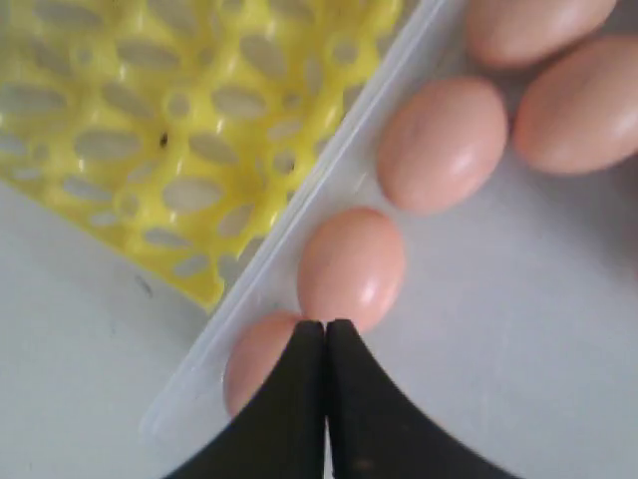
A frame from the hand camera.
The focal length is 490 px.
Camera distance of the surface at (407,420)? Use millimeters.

The surface at (407,420) appears at a camera distance of 75 mm.

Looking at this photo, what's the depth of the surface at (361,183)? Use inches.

In camera coordinates, the surface at (361,183) has a depth of 9 in.

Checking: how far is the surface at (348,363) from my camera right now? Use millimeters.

The surface at (348,363) lies at roughly 93 mm from the camera.

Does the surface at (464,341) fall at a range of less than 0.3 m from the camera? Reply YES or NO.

YES

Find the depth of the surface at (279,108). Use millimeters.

Relative to the camera, the surface at (279,108) sits at a depth of 223 mm.

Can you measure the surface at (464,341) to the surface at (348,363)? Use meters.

Straight-line distance, the surface at (464,341) to the surface at (348,363): 0.14 m.

